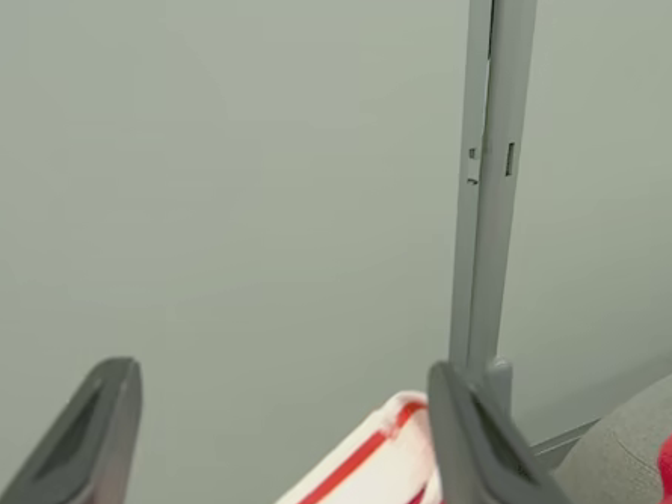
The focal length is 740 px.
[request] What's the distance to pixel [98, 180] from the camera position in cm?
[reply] 56.1
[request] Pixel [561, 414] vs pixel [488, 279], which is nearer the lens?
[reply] pixel [488, 279]
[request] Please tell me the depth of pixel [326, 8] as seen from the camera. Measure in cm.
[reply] 63.1
